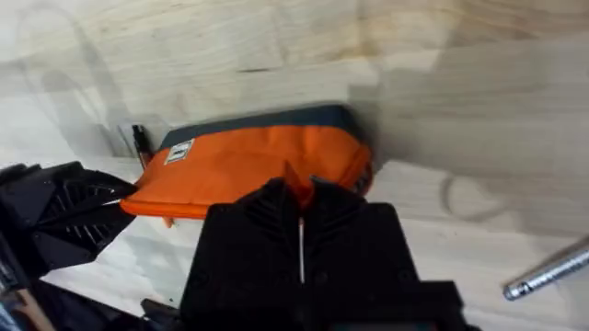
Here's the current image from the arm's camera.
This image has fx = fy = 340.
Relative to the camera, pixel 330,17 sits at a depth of 9 inches.
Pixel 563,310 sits 10 inches from the camera.
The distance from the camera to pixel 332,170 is 9 inches.
